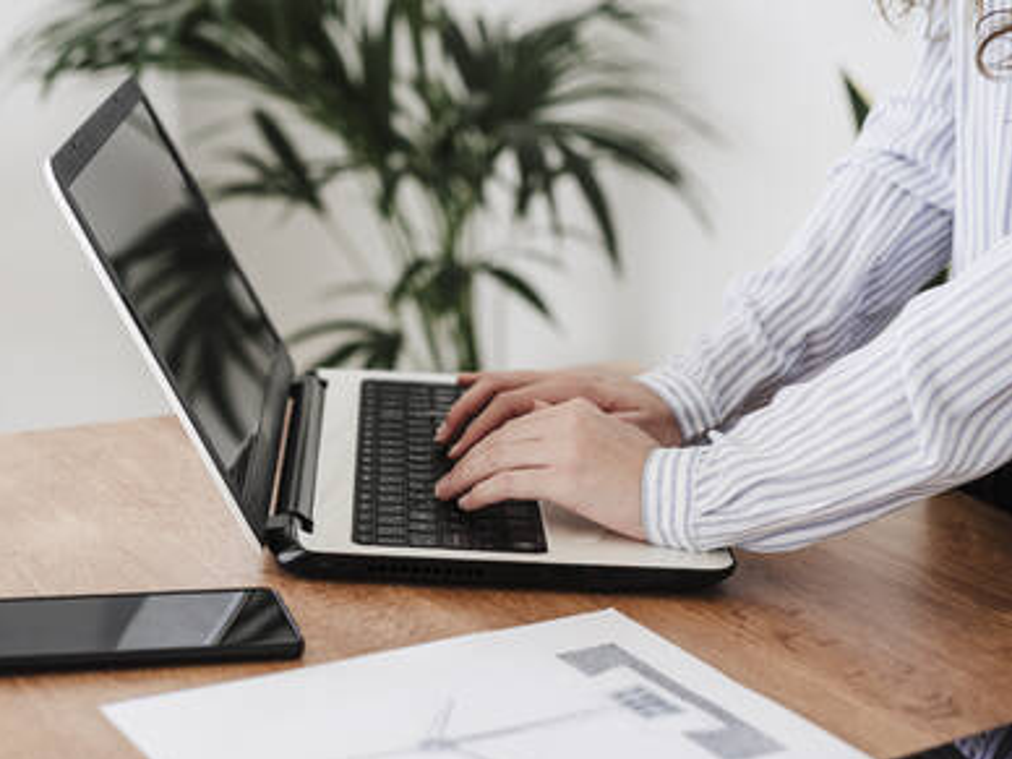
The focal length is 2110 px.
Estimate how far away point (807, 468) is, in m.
1.074
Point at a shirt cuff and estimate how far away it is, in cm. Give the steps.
Location: (669, 496)
Opposite edges: (666, 546), (671, 449)
Size in the image = √((671 - 666)² + (546 - 449)²) = 97 px
Real size ≈ 5.0 cm
Depth = focal length × real size / size in the image = 2110 × 5.0 / 97 = 108.8 cm
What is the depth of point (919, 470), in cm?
105.0
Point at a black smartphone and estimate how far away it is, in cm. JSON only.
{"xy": [129, 629], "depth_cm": 102.0}
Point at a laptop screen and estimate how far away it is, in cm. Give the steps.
Location: (178, 282)
Opposite edges: (110, 131), (246, 470)
Size in the image = √((246 - 110)² + (470 - 131)²) = 365 px
Real size ≈ 20.5 cm
Depth = focal length × real size / size in the image = 2110 × 20.5 / 365 = 118.5 cm
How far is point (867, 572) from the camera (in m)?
1.123
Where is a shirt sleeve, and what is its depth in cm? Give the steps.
Location: (833, 259)
Opposite edges: (687, 436), (948, 40)
Size in the image = √((948 - 687)² + (436 - 40)²) = 474 px
Real size ≈ 29.2 cm
Depth = focal length × real size / size in the image = 2110 × 29.2 / 474 = 130.0 cm
